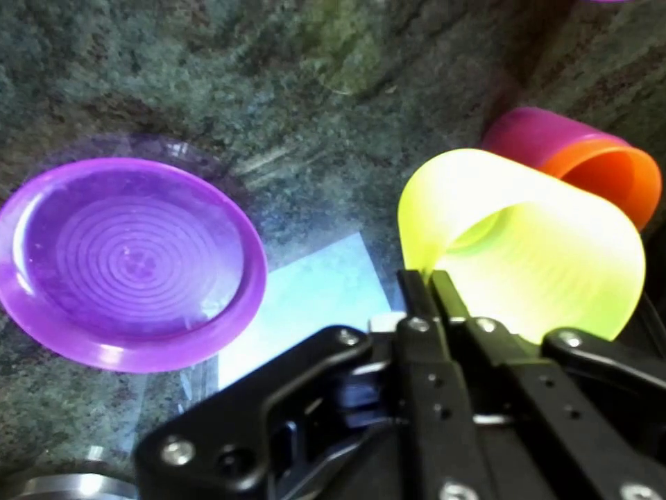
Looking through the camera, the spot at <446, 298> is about 14.6 centimeters away.
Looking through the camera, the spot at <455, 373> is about 10.0 centimeters away.
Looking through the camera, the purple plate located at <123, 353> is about 40.7 centimeters away.
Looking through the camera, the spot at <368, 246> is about 40.7 centimeters away.
